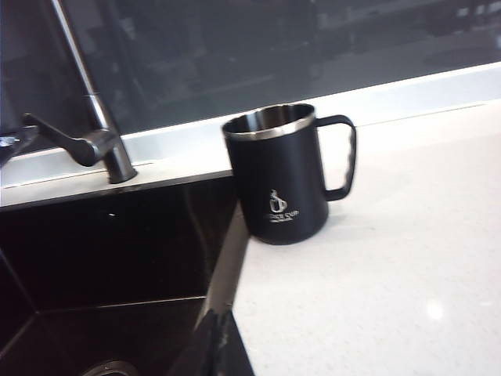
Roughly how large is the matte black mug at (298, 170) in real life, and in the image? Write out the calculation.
True span ≈ 12.3 cm
Opposite edges: (283, 105), (313, 234)
Span in pixels = √((313 − 283)² + (234 − 105)²) = 132 px
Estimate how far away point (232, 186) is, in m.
0.492
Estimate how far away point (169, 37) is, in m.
0.571
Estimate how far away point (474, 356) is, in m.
0.192
